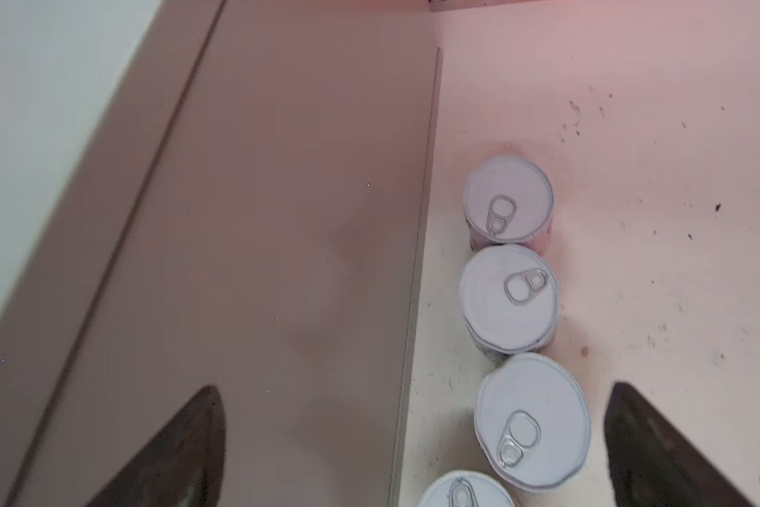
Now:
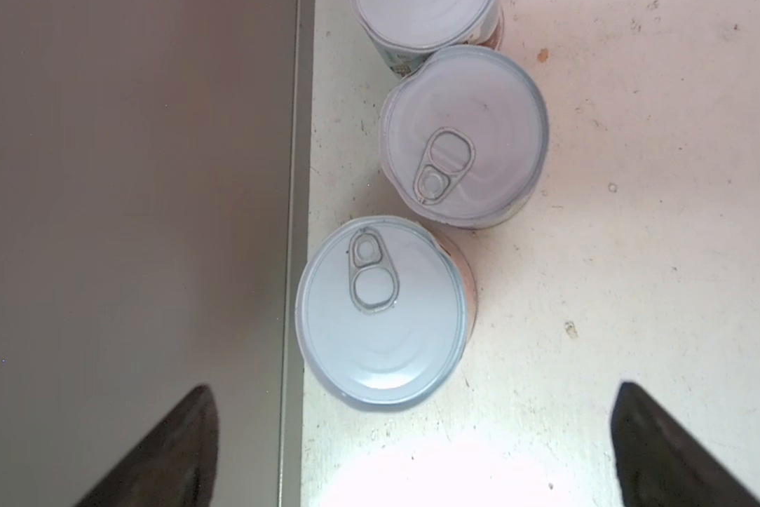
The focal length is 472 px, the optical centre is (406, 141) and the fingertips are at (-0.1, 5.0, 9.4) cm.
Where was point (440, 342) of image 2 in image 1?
out of view
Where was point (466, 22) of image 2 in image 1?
[536, 336]
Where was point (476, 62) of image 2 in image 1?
[543, 367]
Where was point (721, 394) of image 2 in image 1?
out of view
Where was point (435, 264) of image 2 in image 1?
out of view
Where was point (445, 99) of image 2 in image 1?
[520, 389]
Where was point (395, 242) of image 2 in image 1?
[482, 495]
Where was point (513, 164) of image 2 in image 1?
[565, 447]
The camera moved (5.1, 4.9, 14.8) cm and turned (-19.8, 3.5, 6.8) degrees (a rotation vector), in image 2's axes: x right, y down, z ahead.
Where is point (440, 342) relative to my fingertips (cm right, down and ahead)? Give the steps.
Same point in image 1: out of view, so can't triangulate
Estimated depth ≈ 19.3 cm
Right of the camera ≈ 1.4 cm
Down from the camera ≈ 7.7 cm
Offset = (right, down, depth) - fingertips = (1.4, 7.7, 19.3) - (-0.1, 5.0, 9.4) = (1.5, 2.7, 9.9) cm
Between the fingers? no
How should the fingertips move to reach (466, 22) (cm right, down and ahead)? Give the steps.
Same point in image 1: (536, 336)
Lens distortion: small, but non-square pixels can throw off triangulation
Estimated depth ≈ 21.7 cm
Right of the camera ≈ 2.7 cm
Down from the camera ≈ -5.1 cm
Offset = (right, down, depth) - fingertips = (2.7, -5.1, 21.7) - (-0.1, 5.0, 9.4) = (2.8, -10.1, 12.3) cm
Between the fingers? no
